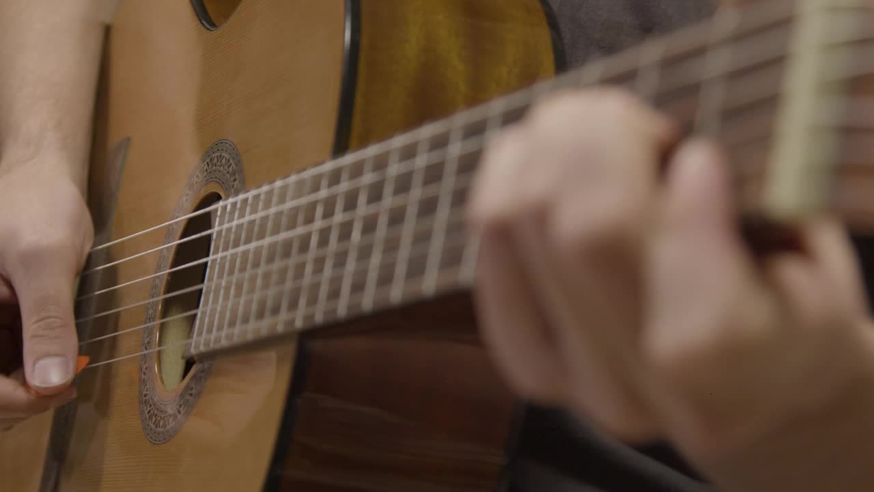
Between point (855,22) and point (299,12), the one that lies farther from the camera is point (299,12).
Between the guitar soundhole at pixel (171,363) and point (641,184), the one that lies farther from the camera is the guitar soundhole at pixel (171,363).
The camera depth at point (653,272) is 30.6cm.
The real-world distance between point (653,272) and the guitar soundhole at pixel (171,363) is approximately 26.0cm.
The Euclidean distance from point (855,22) to point (299,12) measures 24.0cm.
